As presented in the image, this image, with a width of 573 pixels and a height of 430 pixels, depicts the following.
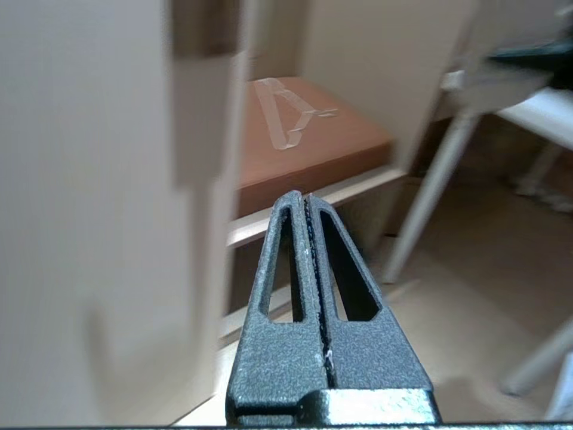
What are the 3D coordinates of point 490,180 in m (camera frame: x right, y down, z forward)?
(1.001, -0.171, 1.949)

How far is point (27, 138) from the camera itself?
331 mm

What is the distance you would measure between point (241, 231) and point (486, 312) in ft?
3.143

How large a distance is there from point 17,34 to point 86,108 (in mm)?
80

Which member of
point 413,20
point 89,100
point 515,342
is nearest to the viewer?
point 89,100

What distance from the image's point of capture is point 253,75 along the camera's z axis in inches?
47.66

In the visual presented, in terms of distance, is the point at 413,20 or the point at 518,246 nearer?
the point at 413,20

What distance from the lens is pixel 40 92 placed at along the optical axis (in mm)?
318

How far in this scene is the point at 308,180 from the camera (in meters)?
0.936

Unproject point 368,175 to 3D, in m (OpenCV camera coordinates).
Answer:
(0.224, -0.109, 1.082)

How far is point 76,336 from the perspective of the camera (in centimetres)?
50.9

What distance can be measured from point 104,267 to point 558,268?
5.514ft

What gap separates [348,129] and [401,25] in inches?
11.06

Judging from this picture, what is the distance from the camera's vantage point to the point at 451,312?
129.8cm

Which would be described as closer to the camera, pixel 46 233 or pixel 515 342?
pixel 46 233

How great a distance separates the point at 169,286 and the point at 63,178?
0.264m

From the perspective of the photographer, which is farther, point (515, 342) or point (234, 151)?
point (515, 342)

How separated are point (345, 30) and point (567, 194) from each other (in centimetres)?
133.4

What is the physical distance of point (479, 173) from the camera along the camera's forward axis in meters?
1.957

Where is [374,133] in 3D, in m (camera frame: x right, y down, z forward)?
(0.241, -0.224, 1.083)

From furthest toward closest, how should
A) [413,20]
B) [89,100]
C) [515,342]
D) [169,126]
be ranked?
[515,342]
[413,20]
[169,126]
[89,100]

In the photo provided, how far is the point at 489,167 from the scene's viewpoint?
1926 millimetres

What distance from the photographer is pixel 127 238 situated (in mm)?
478
